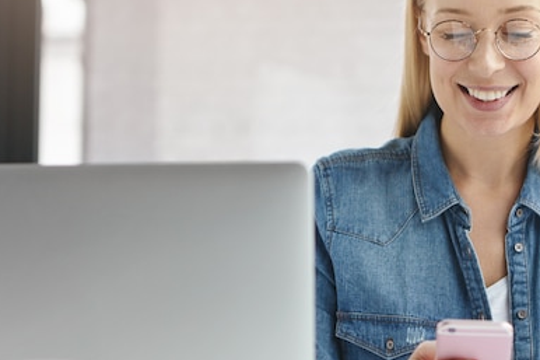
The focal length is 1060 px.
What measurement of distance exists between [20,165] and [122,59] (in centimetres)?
219

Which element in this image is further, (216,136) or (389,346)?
(216,136)

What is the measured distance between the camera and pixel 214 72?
3.21 m

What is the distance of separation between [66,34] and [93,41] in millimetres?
80

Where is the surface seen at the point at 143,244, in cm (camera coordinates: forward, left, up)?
(103, 12, -6)

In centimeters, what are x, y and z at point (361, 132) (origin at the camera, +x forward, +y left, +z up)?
(313, -27, 14)

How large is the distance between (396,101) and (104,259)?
101cm

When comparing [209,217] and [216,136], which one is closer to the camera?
[209,217]

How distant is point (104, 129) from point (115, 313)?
2284 mm

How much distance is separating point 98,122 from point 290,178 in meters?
2.32

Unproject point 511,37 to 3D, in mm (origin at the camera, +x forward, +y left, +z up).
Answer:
(1666, -380, 225)

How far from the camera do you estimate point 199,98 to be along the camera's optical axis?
10.6ft

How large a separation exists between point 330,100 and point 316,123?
0.08 m

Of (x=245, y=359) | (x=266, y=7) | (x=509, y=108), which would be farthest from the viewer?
(x=266, y=7)

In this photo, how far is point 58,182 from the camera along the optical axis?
1053mm

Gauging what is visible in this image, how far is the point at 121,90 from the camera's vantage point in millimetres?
3252

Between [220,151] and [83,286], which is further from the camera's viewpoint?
[220,151]

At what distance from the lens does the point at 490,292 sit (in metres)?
1.70

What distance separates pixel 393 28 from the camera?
310 cm

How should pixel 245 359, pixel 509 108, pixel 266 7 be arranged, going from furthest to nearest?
pixel 266 7, pixel 509 108, pixel 245 359

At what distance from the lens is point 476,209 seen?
1755mm

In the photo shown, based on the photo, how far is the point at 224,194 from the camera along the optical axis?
102 cm

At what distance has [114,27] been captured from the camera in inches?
128
